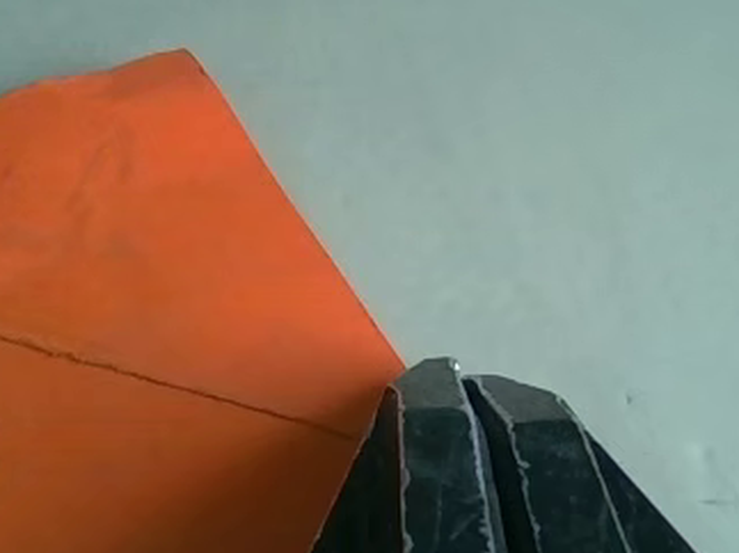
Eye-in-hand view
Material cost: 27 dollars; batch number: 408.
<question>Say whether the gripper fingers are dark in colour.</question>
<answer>Yes, they are dark.</answer>
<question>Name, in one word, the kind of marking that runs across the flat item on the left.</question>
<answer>Crease</answer>
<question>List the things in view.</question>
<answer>Orange sheet, dark gripper fingers, pale surface</answer>
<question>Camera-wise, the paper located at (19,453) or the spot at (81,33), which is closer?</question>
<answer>The paper located at (19,453)</answer>
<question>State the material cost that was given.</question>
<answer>The material cost is 27 dollars.</answer>
